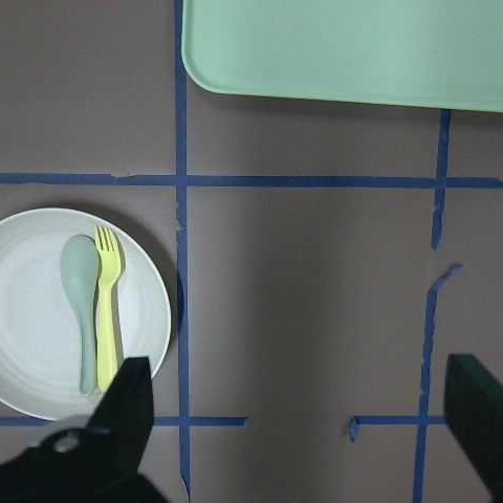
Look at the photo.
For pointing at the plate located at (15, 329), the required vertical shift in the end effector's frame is down.
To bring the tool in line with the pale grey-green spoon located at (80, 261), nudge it left.
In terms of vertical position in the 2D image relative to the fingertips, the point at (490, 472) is further down.
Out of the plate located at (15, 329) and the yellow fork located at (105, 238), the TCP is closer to the yellow fork.
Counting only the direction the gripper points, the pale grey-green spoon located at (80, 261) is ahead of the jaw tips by 0.282 m.
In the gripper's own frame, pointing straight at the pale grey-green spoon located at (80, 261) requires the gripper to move down.
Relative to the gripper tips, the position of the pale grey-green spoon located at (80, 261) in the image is higher.
